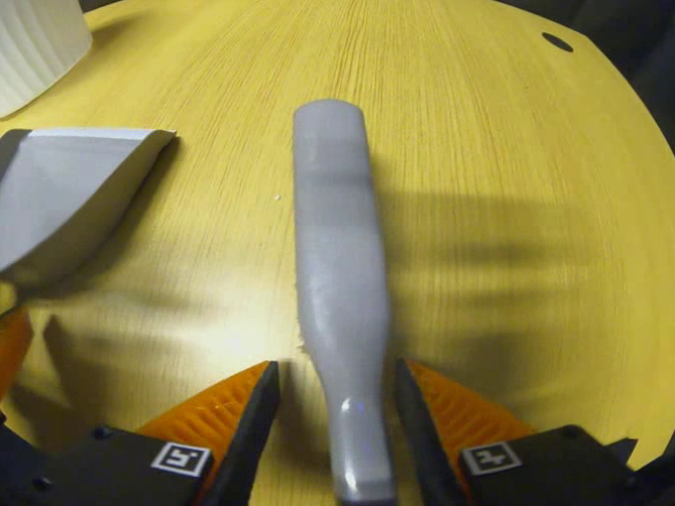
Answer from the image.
Seen from the camera, the surface at (372,131) lies at a depth of seventeen centimetres.
Seen from the camera, the surface at (520,113) lies at a depth of eighteen centimetres.
Seen from the camera, the surface at (385,160) lies at a depth of sixteen centimetres.
Seen from the camera, the surface at (238,202) lies at a depth of sixteen centimetres.
Seen from the camera, the surface at (398,259) lies at a depth of fifteen centimetres.
Seen from the camera, the surface at (135,304) lies at a depth of fourteen centimetres.
The estimated depth of the surface at (117,434) from the camera is six centimetres.
As the crow flies, the surface at (117,434) to the surface at (520,113) is twenty-seven centimetres.
